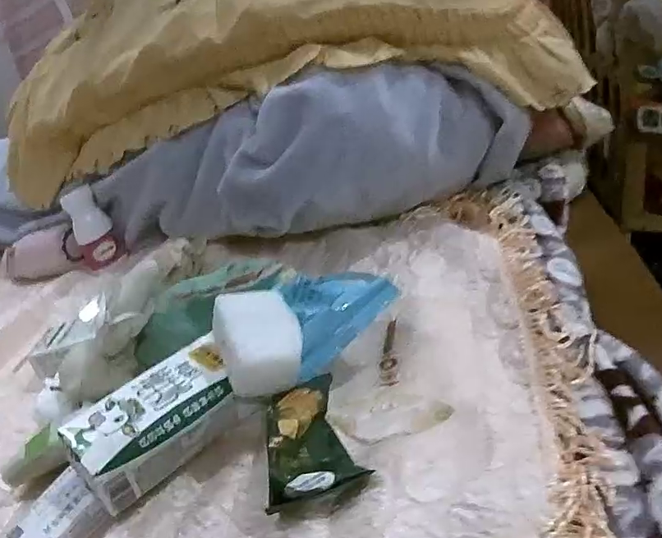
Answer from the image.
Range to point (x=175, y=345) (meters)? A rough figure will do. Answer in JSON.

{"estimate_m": 0.35}

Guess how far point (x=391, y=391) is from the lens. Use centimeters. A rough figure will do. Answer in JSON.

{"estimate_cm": 27}

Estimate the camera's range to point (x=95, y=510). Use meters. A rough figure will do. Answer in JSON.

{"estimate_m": 0.23}

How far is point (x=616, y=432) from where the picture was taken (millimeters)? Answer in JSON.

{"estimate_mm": 211}

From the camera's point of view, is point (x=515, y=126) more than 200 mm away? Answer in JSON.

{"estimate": true}

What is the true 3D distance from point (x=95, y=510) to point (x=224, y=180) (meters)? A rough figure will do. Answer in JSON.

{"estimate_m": 0.28}

